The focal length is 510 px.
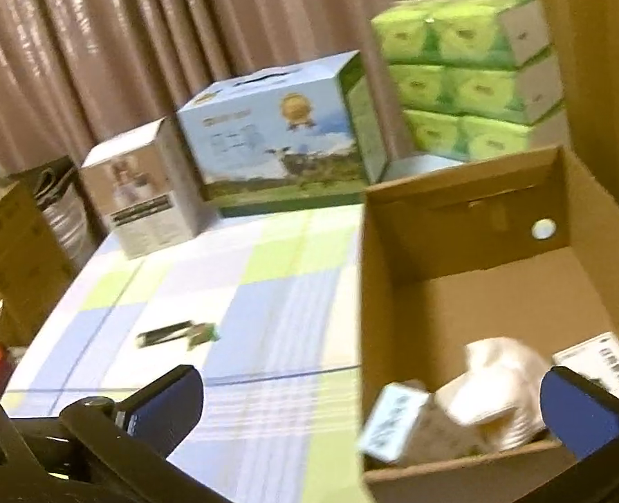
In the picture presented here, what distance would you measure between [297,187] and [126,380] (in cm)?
38.6

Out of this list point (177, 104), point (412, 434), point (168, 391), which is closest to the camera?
point (168, 391)

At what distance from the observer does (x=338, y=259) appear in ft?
2.218

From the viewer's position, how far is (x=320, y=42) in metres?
1.536

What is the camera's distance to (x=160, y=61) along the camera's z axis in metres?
1.592

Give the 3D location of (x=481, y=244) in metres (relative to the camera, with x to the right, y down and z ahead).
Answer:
(0.187, -0.007, 0.544)

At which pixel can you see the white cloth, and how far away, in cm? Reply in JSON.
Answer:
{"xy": [502, 380], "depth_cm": 33.1}

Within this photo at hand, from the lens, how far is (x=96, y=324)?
73.8 centimetres

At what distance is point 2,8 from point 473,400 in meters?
2.045

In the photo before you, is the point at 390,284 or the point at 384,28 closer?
the point at 390,284

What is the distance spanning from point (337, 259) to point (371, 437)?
1.421 ft

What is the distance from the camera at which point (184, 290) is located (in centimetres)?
73.9

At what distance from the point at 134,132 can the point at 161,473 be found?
85.3 centimetres

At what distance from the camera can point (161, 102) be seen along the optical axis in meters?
1.711

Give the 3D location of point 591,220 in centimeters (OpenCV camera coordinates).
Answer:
(26.4, -2.9, 43.5)

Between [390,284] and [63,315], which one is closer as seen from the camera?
[390,284]

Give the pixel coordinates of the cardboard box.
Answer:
[374,294]

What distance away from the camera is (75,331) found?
2.421 ft

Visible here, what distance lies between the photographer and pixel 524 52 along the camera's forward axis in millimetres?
589
